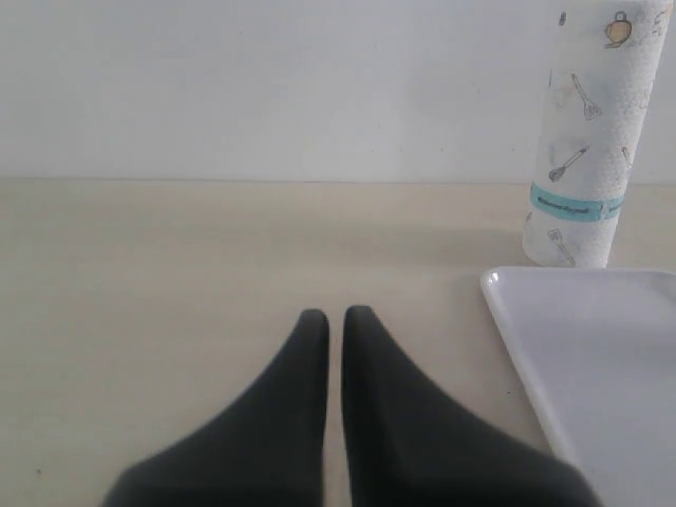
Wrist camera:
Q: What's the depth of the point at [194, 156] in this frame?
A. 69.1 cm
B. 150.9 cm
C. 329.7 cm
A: A
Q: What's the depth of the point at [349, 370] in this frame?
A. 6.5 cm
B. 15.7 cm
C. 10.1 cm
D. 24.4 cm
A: C
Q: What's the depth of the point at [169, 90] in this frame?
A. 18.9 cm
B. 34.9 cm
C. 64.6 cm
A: C
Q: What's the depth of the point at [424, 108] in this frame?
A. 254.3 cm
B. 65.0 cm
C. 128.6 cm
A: B
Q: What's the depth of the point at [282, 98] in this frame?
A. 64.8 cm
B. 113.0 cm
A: A
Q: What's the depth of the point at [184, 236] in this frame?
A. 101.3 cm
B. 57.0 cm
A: B
